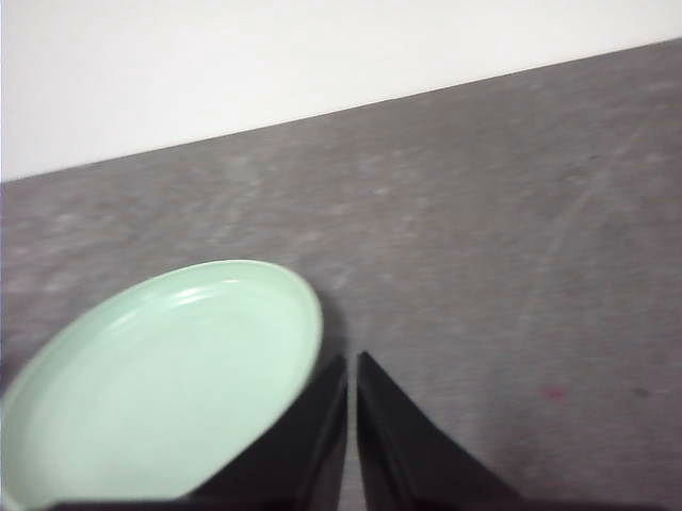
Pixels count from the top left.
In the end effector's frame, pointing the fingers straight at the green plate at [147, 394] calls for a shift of 12.7cm to the left and 11.9cm down.
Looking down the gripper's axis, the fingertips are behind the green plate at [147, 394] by 14.6cm.
